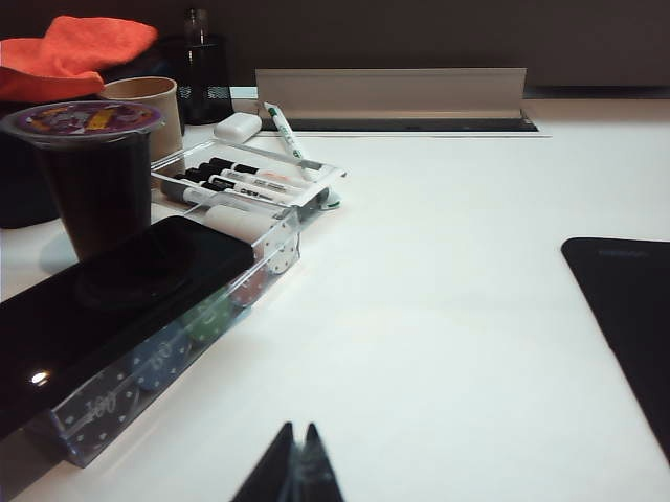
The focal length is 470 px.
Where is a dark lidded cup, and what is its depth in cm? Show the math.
Position in the image: (95, 178)
Opposite edges: (51, 187), (162, 120)
Apparent span = √((162 - 51)² + (187 - 120)²) = 130 px
True span ≈ 8.0 cm
Depth = focal length · true span / apparent span = 470 · 8.0 / 130 = 28.9 cm
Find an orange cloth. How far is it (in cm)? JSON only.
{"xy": [85, 47], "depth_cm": 51.9}
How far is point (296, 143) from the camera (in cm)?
52.8
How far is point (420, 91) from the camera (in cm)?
64.4
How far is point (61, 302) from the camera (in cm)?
24.2
